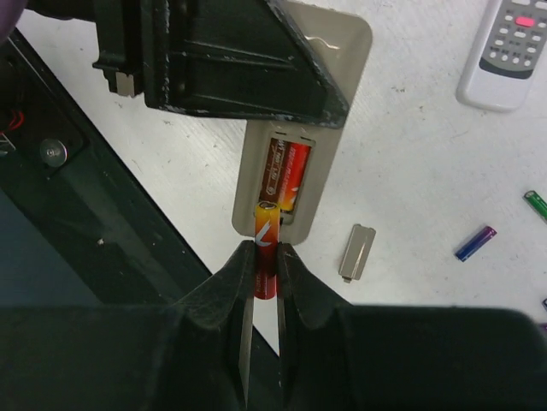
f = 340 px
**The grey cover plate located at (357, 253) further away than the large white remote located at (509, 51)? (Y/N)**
Y

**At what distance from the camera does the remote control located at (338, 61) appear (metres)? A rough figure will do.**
0.14 m

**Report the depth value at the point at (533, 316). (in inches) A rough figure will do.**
14 in

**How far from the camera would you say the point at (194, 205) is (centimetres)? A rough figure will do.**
36 cm

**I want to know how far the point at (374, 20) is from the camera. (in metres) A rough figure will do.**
0.30 m

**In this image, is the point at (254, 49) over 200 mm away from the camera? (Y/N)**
N

